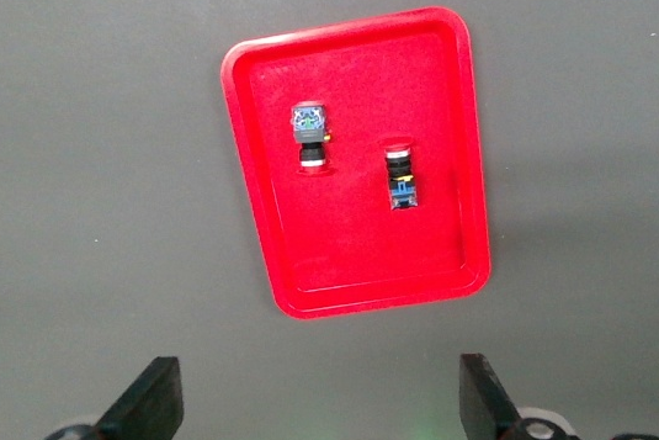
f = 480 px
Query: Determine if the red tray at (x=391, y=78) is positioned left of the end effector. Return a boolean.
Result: false
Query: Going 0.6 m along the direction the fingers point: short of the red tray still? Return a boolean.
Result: false
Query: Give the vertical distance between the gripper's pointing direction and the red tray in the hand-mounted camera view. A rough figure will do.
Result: up by 0.17 m
